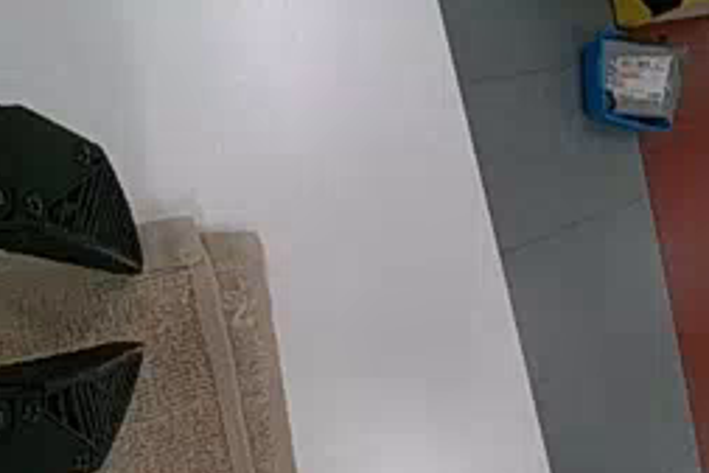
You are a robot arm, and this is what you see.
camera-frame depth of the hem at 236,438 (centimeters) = 23.9
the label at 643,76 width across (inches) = 6.2
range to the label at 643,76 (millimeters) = 1593
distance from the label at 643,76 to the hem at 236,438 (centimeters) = 171.8
